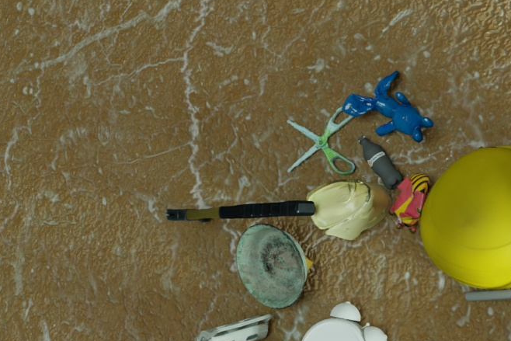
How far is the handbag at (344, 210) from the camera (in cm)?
120.4
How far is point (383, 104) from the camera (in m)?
1.18
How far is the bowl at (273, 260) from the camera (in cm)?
127.8
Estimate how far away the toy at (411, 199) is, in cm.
119.6
